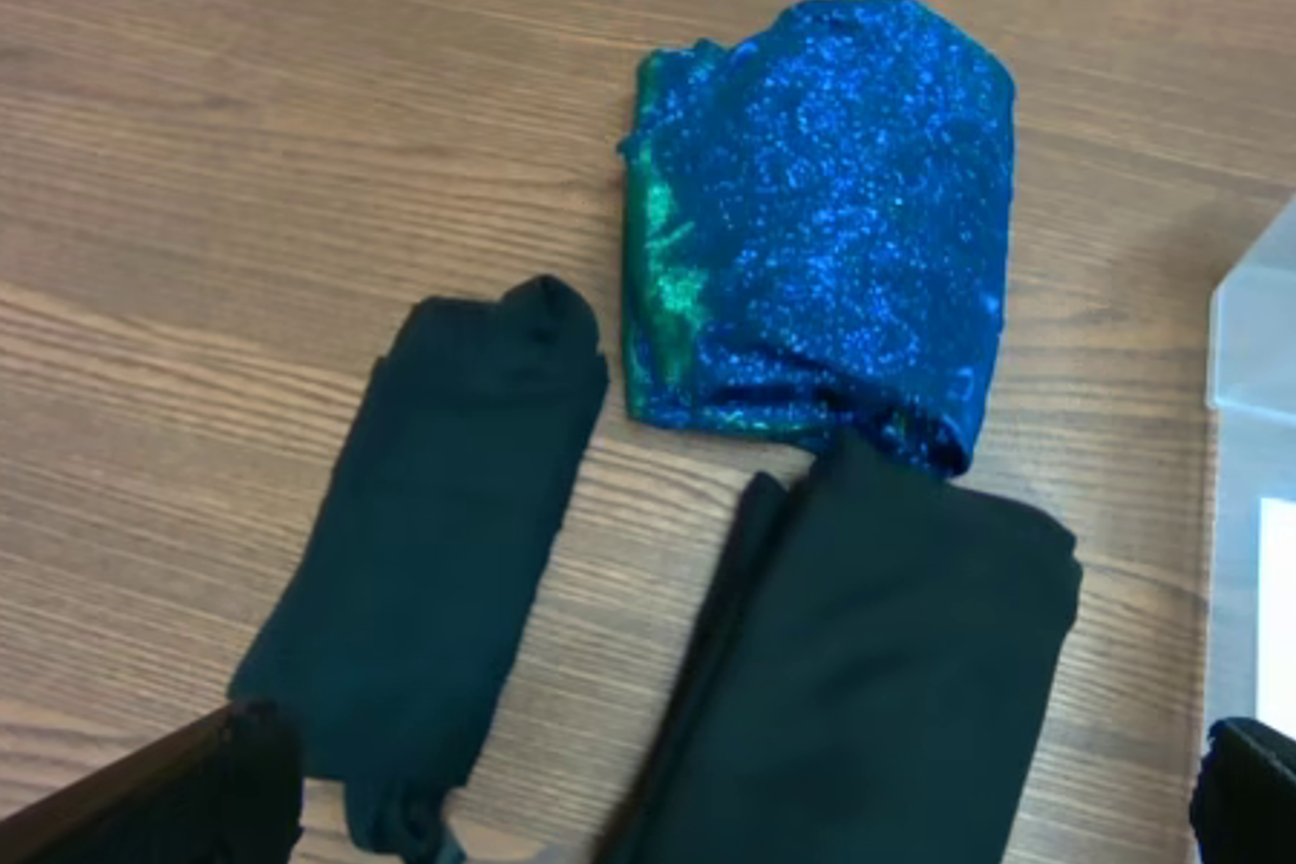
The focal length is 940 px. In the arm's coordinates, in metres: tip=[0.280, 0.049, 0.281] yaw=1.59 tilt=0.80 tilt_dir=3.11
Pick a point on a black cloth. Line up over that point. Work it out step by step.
Black cloth: at (387, 643)
Where the gripper would land: (696, 754)
Gap right in the picture ≈ -0.117 m
Gap up in the picture ≈ 0.037 m
Picture right, in the arm's axes = (cos(yaw), sin(yaw)) = (cos(1.59), sin(1.59)) = (-0.019, 1.000)
Picture up, in the arm's axes = (-sin(yaw), cos(yaw)) = (-1.000, -0.019)
Move = gap right × picture right + gap up × picture up = -0.117 × (-0.019, 1.000) + 0.037 × (-1.000, -0.019) = (-0.035, -0.118) m
New position = tip + move = (0.280, 0.049) + (-0.035, -0.118) = (0.245, -0.069) m
Length of the move = √((-0.035)² + (-0.118)²) = 0.123 m
Lined up already (within 0.02 m)? 0.123 ≥ 0.02, so no
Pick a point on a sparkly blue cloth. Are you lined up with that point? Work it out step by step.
Sparkly blue cloth: at (816, 154)
Where the gripper would land: (696, 754)
Gap right in the picture ≈ 0.040 m
Gap up in the picture ≈ 0.229 m
Picture right, in the arm's axes = (cos(yaw), sin(yaw)) = (cos(1.59), sin(1.59)) = (-0.019, 1.000)
Picture up, in the arm's axes = (-sin(yaw), cos(yaw)) = (-1.000, -0.019)
Move = gap right × picture right + gap up × picture up = 0.040 × (-0.019, 1.000) + 0.229 × (-1.000, -0.019) = (-0.230, 0.036) m
New position = tip + move = (0.280, 0.049) + (-0.230, 0.036) = (0.050, 0.085) m
Length of the move = √((-0.230)² + 0.036²) = 0.233 m
Lined up (within 0.02 m)? 0.233 ≥ 0.02, so no
